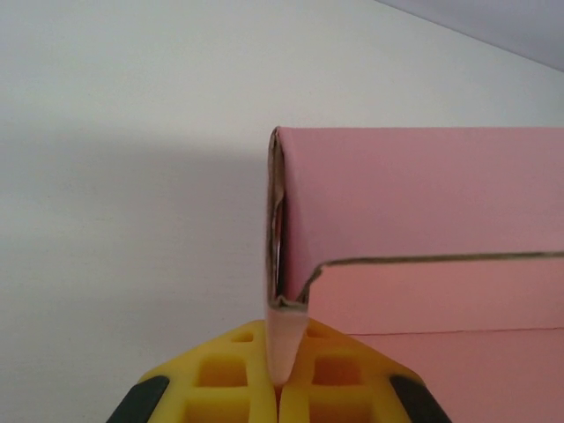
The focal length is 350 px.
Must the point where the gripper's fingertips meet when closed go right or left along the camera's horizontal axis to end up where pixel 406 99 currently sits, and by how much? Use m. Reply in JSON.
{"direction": "right", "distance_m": 0.137}

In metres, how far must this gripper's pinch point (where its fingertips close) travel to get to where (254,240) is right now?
0.128

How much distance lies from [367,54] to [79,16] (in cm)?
28.7

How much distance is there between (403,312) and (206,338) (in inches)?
3.92

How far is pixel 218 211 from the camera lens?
21.9 centimetres

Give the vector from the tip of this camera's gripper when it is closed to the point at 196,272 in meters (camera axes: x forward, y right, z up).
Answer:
(0.101, -0.048, 0.000)

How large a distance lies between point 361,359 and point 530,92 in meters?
0.628

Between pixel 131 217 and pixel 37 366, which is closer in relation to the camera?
pixel 37 366

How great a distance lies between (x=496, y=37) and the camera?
0.604 meters

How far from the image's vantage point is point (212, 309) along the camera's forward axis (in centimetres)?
18.8

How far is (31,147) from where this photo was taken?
194 millimetres

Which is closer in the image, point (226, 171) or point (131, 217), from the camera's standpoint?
point (131, 217)

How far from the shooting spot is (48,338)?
0.154m

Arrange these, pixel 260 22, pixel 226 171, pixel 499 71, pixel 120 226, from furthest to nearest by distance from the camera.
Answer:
1. pixel 499 71
2. pixel 260 22
3. pixel 226 171
4. pixel 120 226

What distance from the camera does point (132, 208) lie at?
0.652 feet

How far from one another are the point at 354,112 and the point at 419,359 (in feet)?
0.784

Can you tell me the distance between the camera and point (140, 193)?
205 millimetres

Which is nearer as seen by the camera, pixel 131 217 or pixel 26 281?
pixel 26 281

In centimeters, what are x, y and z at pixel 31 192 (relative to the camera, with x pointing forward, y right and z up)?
(18.2, -13.2, 1.0)

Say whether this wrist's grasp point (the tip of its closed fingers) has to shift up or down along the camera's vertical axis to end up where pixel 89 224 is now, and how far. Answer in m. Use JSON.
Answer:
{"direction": "up", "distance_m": 0.028}

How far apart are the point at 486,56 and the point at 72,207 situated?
0.609m

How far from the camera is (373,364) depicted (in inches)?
2.67

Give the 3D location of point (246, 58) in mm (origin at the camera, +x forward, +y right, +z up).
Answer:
(306, -29, 136)

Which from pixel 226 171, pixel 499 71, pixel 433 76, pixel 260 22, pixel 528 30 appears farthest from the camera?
pixel 528 30

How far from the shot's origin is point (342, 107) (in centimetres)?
32.2

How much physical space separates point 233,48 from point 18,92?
0.553 feet

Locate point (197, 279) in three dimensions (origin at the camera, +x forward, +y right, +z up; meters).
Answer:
(0.192, -0.045, -0.038)
